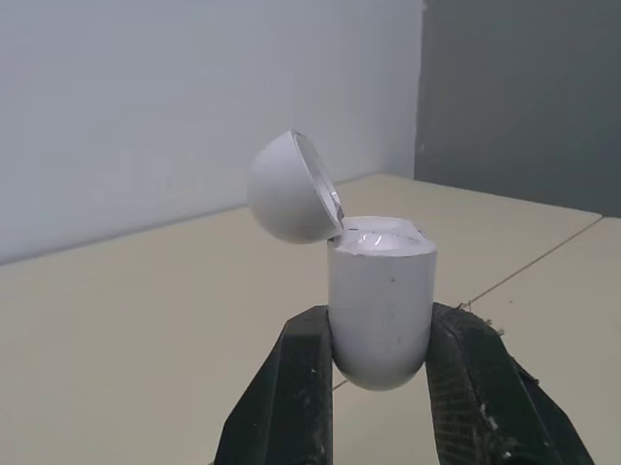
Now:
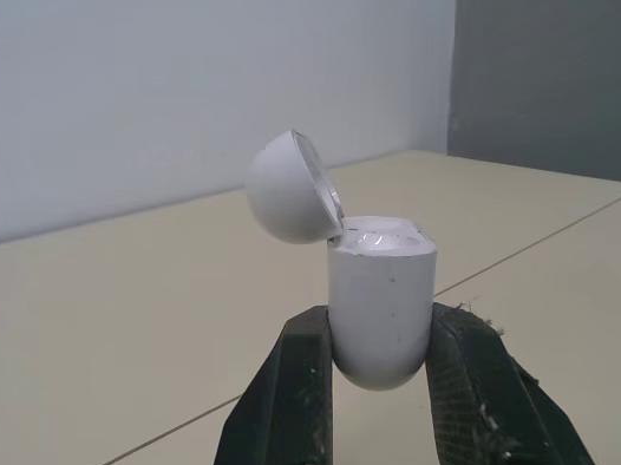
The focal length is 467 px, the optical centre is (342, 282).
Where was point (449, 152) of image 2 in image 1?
[416, 177]
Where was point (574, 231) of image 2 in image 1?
[545, 265]
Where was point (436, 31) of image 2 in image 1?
[404, 57]
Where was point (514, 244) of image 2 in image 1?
[489, 279]
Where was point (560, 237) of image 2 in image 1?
[532, 271]
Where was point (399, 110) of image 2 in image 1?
[368, 134]
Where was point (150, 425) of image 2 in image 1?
out of view
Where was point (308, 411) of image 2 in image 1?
on the gripper
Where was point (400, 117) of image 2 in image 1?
[370, 141]
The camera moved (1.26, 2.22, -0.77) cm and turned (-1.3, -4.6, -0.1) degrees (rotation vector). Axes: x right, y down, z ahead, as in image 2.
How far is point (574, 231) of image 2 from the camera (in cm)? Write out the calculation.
In image 1: (545, 265)
Lens distortion: small
Without the rotation = (545, 265) rotated by (1.3, 4.6, 0.1) degrees = (592, 254)
Disparity in y = 254 - 231 = 23 px
Pixels from centre = 254 - 282 = -28 px
Depth = (focal length * move down - pixels from centre * move ahead) / disparity = (467 * 2.22 - (-28) * (-0.77)) / 23 = (1036.74 - 21.56) / 23 = 1015.18 / 23 = 44.1 cm
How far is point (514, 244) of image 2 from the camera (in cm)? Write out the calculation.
In image 1: (489, 279)
Lens distortion: small
Without the rotation = (489, 279) rotated by (1.3, 4.6, 0.1) degrees = (531, 268)
Disparity in y = 268 - 244 = 24 px
Pixels from centre = 268 - 282 = -14 px
Depth = (focal length * move down - pixels from centre * move ahead) / disparity = (467 * 2.22 - (-14) * (-0.77)) / 24 = (1036.74 - 10.78) / 24 = 1025.96 / 24 = 42.7 cm
